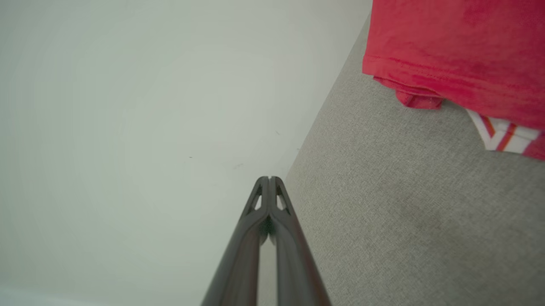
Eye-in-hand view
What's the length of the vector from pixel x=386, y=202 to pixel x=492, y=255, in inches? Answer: 3.3 in
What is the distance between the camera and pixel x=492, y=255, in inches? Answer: 4.4 in
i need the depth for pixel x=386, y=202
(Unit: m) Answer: 0.193 m
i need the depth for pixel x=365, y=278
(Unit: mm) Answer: 191 mm
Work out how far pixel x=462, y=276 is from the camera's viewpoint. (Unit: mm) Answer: 122 mm
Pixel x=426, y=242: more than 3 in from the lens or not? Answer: yes
